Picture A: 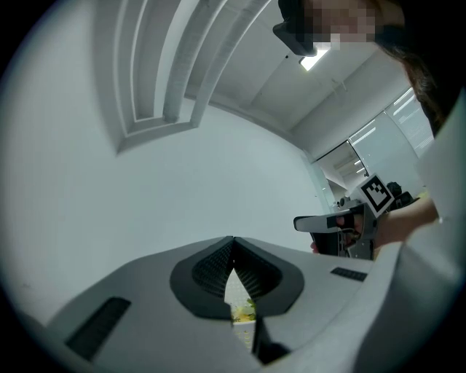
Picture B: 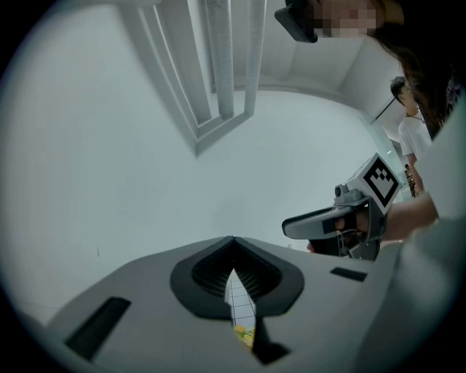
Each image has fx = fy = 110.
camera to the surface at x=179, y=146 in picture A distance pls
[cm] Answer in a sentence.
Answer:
The distance from the camera to the surface at x=179, y=146 in picture A comes out to 73 cm.
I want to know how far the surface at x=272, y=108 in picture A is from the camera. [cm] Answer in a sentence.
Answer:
The camera sees the surface at x=272, y=108 in picture A at a depth of 211 cm.
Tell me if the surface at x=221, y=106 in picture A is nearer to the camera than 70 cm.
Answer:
no
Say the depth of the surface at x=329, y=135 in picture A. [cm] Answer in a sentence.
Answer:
The image puts the surface at x=329, y=135 in picture A at a depth of 181 cm.
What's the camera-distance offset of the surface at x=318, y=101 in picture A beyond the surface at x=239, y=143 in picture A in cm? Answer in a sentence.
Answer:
The surface at x=318, y=101 in picture A is more remote from the camera than the surface at x=239, y=143 in picture A by 70 cm.
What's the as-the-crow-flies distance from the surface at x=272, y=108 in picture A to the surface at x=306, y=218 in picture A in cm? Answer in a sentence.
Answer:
The distance separating the surface at x=272, y=108 in picture A and the surface at x=306, y=218 in picture A is roughly 273 cm.
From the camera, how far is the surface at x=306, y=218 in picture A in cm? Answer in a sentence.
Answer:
In camera coordinates, the surface at x=306, y=218 in picture A has a depth of 20 cm.
